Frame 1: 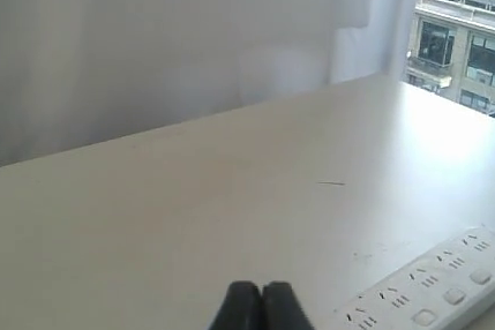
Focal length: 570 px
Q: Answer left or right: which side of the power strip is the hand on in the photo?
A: Left.
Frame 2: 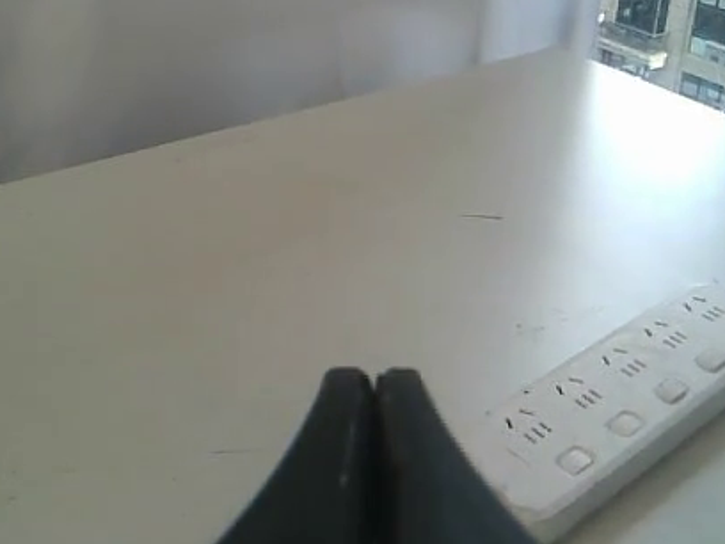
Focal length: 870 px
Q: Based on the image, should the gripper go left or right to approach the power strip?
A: Right.
